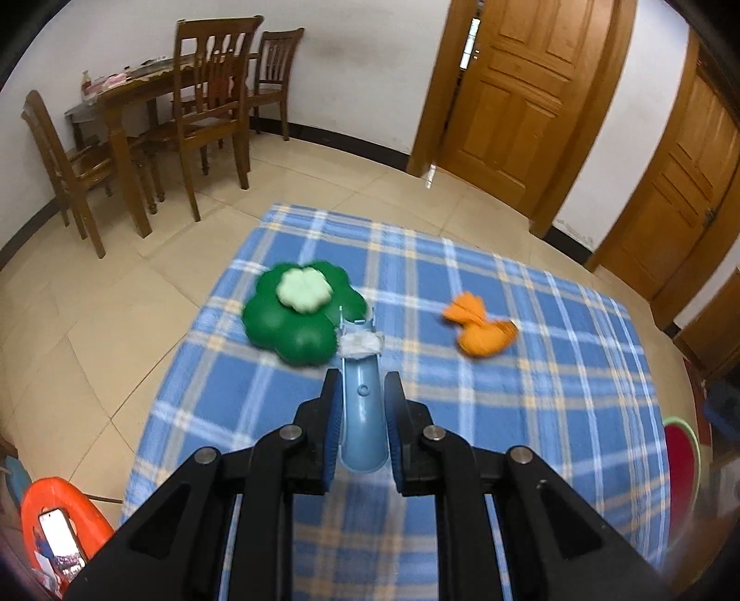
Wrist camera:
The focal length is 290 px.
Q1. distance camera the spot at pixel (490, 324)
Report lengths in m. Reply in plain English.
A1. Roughly 0.227 m.

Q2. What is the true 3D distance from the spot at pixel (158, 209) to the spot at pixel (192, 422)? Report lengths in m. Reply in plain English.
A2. I get 1.536 m.

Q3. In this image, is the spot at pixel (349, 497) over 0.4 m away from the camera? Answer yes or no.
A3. no

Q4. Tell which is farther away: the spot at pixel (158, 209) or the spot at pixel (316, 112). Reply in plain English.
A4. The more distant is the spot at pixel (316, 112).

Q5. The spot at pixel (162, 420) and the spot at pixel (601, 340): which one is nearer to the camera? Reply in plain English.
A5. The spot at pixel (162, 420), by the look of it.

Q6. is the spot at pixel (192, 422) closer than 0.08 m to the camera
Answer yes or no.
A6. no

